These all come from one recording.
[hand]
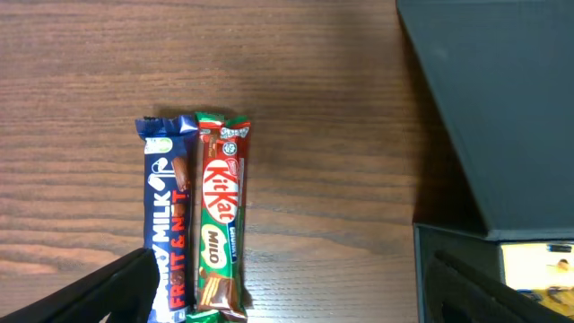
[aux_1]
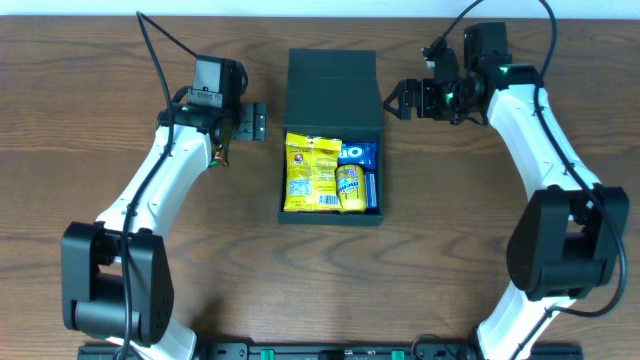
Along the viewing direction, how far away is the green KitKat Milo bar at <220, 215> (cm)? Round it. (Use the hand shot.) 19 centimeters
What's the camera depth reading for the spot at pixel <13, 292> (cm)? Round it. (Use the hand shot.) 20 centimeters
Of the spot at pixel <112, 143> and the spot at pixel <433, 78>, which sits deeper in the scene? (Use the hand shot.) The spot at pixel <112, 143>
